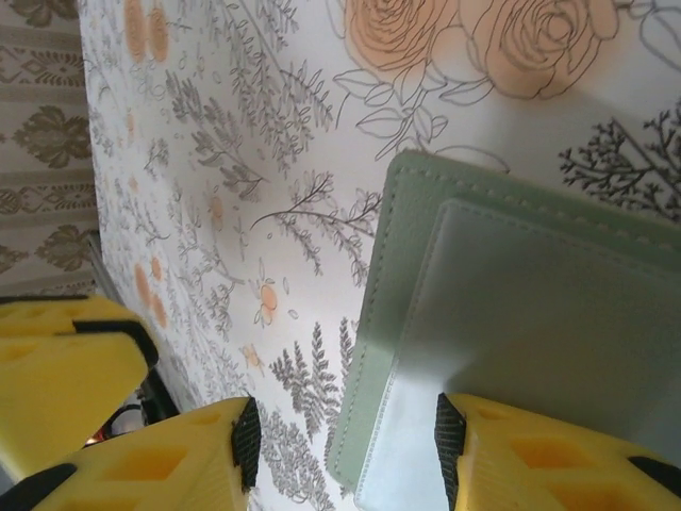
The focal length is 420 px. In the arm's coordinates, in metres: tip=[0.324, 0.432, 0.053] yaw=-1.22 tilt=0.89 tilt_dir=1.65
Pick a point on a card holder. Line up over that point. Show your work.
Card holder: at (511, 287)
Where the gripper would land: (420, 376)
Offset right in the image ≈ 0.020 m
Offset up in the image ≈ 0.028 m
Image right, in the arm's axes = (cos(yaw), sin(yaw)) = (cos(-1.22), sin(-1.22)) = (0.344, -0.939)
Image up, in the arm's axes = (-sin(yaw), cos(yaw)) = (0.939, 0.344)
Move = offset right × image right + offset up × image up = 0.020 × (0.344, -0.939) + 0.028 × (0.939, 0.344) = (0.033, -0.009) m
Target = tip + move = (0.324, 0.432) + (0.033, -0.009) = (0.357, 0.423) m
Distance to move = √(0.033² + (-0.009)²) = 0.034 m
Already lined up (within 0.02 m)? 0.034 ≥ 0.02, so no
